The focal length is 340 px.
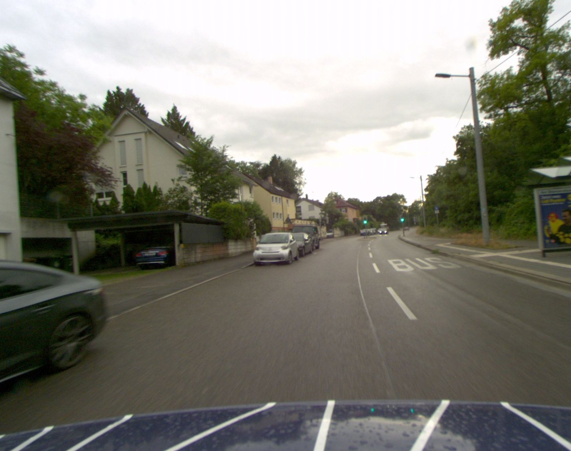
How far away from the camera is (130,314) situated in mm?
7882

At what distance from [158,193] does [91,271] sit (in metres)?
25.7

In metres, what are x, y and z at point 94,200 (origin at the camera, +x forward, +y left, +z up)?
(21.05, 10.79, 1.41)

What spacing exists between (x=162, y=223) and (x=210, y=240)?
277 cm

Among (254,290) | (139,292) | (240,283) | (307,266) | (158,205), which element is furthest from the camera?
(158,205)

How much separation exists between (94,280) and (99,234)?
18.5m

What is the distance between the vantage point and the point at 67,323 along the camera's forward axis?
14.3 ft

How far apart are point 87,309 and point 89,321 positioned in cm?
16

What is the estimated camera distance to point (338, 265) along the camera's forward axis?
593 inches

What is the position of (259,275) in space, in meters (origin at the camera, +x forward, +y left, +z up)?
(13.01, 0.95, -1.91)

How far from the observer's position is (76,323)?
4.52 meters

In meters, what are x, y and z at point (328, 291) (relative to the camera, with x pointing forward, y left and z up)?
(9.05, -1.17, -1.78)

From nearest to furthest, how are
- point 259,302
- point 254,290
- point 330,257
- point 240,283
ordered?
point 259,302
point 254,290
point 240,283
point 330,257

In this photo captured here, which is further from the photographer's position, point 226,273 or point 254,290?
point 226,273

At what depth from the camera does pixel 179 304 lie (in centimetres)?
862

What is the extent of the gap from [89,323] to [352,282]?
24.1 ft

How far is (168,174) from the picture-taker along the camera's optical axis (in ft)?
104

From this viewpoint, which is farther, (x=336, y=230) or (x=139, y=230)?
(x=336, y=230)

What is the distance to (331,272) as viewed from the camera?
41.9 ft

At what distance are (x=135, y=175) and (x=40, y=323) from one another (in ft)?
106

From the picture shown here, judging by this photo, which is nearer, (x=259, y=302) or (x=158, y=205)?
(x=259, y=302)

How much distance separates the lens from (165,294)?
394 inches

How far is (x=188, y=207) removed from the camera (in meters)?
25.4
